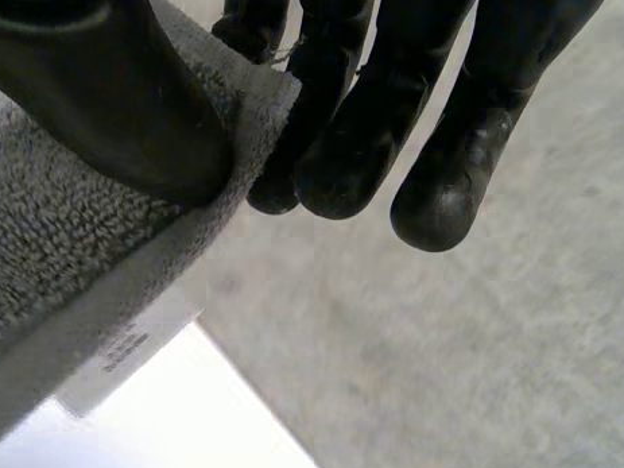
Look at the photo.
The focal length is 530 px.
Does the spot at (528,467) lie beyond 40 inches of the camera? no
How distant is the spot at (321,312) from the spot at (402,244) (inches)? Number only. 5.0
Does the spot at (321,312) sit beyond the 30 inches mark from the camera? no
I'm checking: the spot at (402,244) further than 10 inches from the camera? yes
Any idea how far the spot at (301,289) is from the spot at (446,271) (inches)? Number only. 6.7
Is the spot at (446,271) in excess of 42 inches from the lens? no
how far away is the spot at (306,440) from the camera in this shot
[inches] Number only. 26.5
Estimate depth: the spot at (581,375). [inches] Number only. 23.0
